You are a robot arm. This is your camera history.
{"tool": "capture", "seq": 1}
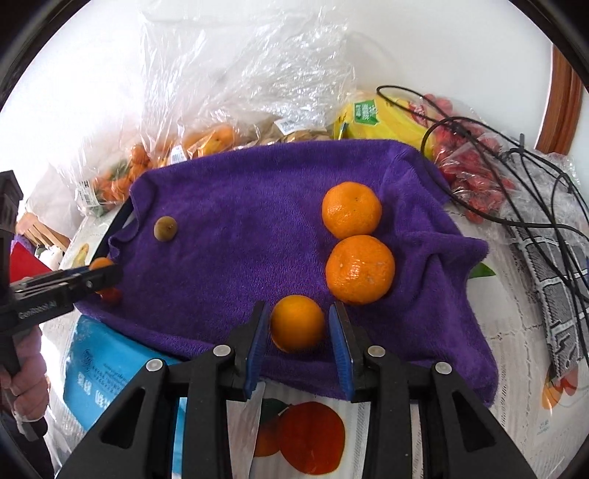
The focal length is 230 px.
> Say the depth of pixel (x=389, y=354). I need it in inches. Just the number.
2.9
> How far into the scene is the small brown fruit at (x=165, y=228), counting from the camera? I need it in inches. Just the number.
8.0
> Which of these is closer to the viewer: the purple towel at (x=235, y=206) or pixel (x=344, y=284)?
pixel (x=344, y=284)
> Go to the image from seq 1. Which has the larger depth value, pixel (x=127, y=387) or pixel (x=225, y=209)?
pixel (x=225, y=209)
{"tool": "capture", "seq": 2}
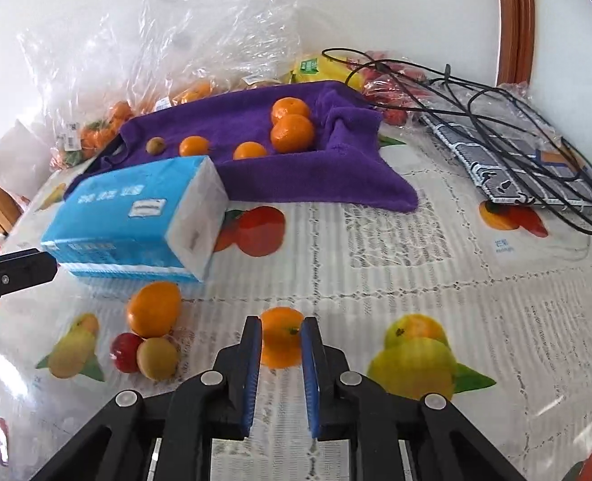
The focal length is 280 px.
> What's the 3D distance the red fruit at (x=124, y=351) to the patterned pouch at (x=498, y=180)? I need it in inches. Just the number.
12.5
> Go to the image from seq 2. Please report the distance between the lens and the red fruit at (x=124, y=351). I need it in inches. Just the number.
5.4
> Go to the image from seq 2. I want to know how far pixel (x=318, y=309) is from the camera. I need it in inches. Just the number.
6.6
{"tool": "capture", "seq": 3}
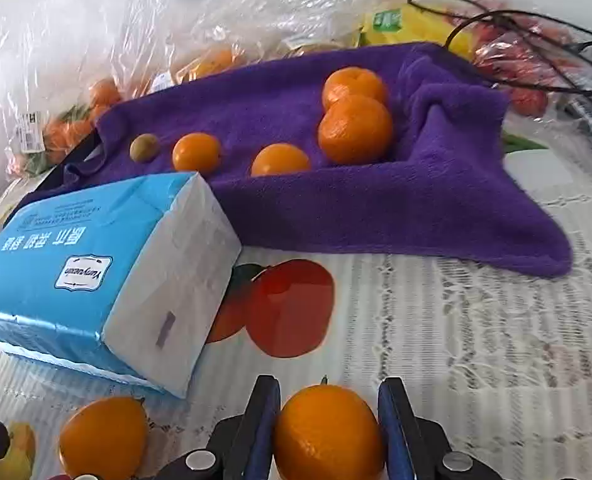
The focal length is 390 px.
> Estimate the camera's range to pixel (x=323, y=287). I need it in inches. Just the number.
6.7
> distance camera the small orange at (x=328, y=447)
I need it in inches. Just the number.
3.5
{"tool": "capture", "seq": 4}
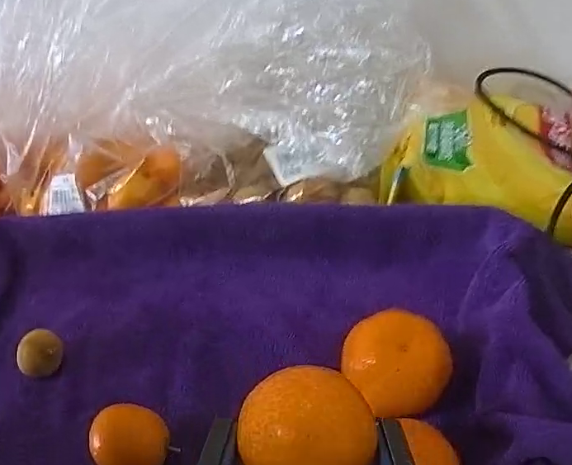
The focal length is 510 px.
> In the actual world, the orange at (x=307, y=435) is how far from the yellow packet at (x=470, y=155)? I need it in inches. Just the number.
8.4
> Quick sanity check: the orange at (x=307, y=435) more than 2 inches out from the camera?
Yes
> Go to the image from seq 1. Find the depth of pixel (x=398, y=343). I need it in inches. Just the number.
4.7
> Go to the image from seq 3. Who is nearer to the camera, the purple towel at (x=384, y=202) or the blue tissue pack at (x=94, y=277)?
blue tissue pack
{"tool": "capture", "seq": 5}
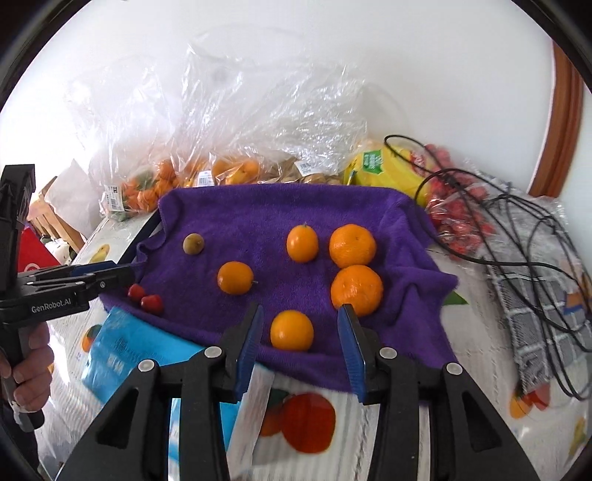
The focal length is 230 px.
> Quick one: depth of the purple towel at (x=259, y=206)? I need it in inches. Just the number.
11.8
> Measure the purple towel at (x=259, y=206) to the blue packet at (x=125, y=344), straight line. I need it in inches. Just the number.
9.1
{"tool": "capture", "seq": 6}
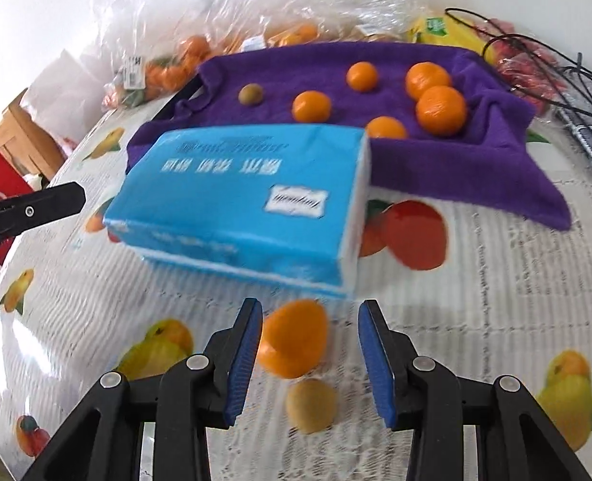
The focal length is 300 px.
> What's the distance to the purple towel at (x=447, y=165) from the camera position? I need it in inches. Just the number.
6.6
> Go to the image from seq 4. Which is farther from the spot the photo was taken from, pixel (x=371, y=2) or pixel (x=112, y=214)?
pixel (x=112, y=214)
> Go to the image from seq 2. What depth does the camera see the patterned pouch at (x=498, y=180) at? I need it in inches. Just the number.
7.8
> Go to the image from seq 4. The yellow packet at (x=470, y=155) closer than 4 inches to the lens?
No
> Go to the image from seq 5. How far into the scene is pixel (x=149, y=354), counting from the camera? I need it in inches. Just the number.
4.7
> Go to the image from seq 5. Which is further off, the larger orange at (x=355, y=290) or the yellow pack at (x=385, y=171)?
yellow pack
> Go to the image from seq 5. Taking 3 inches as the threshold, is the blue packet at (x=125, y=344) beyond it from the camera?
Yes
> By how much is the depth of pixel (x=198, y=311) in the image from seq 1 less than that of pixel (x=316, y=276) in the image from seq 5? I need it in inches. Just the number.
2.3
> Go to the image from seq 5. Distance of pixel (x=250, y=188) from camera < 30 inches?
Yes
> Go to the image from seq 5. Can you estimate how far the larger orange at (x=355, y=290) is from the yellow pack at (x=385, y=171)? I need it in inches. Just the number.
7.1
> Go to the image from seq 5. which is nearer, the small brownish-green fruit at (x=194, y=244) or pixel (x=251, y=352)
pixel (x=251, y=352)
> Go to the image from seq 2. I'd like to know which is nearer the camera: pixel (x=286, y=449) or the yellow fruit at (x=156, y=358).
pixel (x=286, y=449)
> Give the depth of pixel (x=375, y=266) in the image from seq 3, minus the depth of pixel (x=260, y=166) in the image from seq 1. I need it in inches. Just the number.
-2.5
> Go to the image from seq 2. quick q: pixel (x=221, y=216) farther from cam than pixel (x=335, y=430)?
Yes
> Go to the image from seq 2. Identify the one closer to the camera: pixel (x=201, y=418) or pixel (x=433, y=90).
pixel (x=201, y=418)
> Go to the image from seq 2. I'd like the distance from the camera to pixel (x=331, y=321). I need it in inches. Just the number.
6.3
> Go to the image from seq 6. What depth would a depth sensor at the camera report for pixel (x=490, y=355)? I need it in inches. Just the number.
4.9
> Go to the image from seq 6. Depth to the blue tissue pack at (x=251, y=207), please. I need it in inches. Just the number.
5.3
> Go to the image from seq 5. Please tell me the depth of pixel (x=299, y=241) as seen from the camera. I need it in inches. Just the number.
8.6
